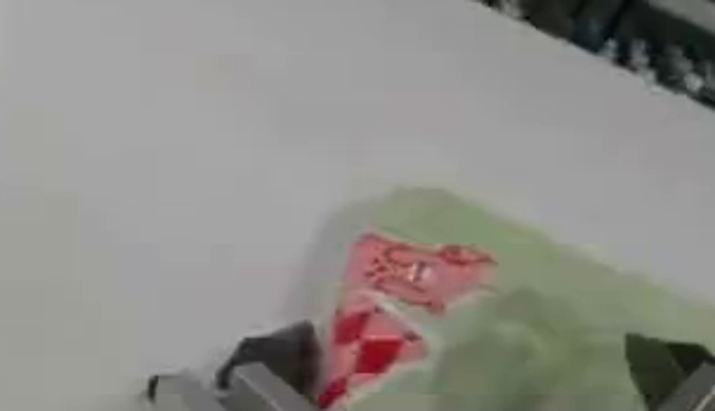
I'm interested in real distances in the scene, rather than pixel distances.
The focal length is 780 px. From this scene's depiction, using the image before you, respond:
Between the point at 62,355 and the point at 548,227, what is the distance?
0.679 ft

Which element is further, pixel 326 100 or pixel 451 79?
pixel 451 79

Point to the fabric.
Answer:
(576, 343)

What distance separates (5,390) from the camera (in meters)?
0.186

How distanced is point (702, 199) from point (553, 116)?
0.319 ft

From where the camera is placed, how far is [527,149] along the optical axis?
1.259ft

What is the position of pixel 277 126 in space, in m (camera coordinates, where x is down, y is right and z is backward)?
(-0.032, -0.031, -0.312)

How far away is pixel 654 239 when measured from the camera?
366 millimetres

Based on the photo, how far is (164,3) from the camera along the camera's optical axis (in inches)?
13.73

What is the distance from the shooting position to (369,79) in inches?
14.71

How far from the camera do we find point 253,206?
26.9cm

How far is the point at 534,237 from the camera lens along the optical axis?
0.320m

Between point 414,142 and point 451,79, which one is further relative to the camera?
point 451,79

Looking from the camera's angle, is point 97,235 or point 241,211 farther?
point 241,211

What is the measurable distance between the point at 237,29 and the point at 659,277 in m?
0.221

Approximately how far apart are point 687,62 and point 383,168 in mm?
1185

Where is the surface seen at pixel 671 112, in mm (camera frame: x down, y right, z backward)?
(-64, 215, -515)

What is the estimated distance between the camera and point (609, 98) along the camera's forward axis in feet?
1.600
